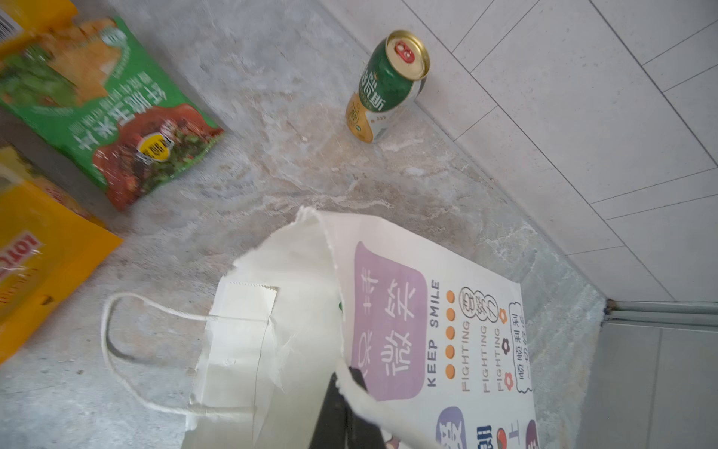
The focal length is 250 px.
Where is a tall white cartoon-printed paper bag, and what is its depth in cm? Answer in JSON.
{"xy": [427, 324], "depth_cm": 14.9}
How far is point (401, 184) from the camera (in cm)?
37.4
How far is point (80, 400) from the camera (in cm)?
22.1
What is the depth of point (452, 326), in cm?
16.3
